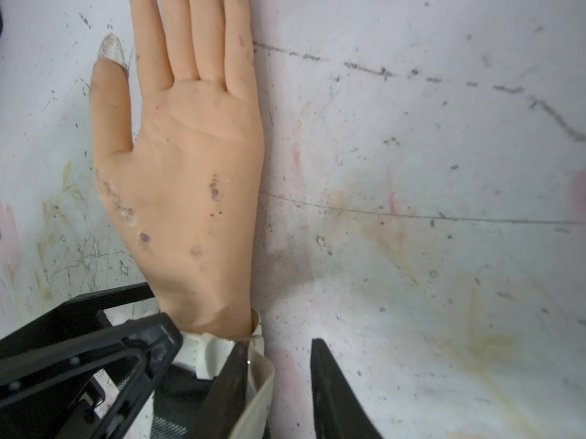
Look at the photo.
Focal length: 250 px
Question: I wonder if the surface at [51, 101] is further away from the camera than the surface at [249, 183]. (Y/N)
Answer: Y.

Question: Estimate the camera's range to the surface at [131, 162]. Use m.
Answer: Roughly 0.112 m.

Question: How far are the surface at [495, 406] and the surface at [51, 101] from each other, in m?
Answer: Estimated: 0.372 m.

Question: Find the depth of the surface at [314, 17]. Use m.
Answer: I'd say 0.108 m.

